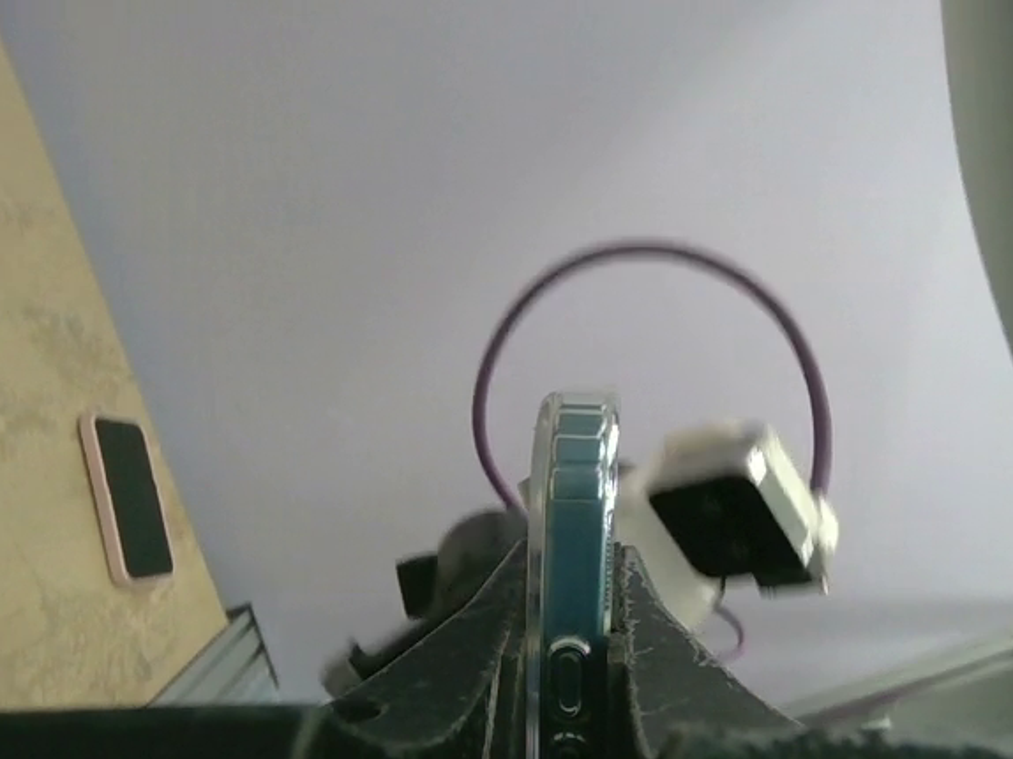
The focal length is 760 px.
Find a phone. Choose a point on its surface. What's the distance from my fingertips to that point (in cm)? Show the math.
Where the fingertips would meet: at (577, 555), depth ≈ 14.8 cm
Phone: at (115, 449), depth ≈ 65.6 cm
Ahead = object depth - fingertip depth = 65.6 - 14.8 = 50.8 cm
Right of the fingertips ≈ -43.2 cm
Down from the fingertips ≈ -0.8 cm
Distance = √(ahead² + right² + down²) = √(50.8² + (-43.2)² + (-0.8)²) = 66.7 cm
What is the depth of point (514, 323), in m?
0.788
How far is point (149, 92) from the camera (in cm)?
72.1
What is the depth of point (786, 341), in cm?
82.7
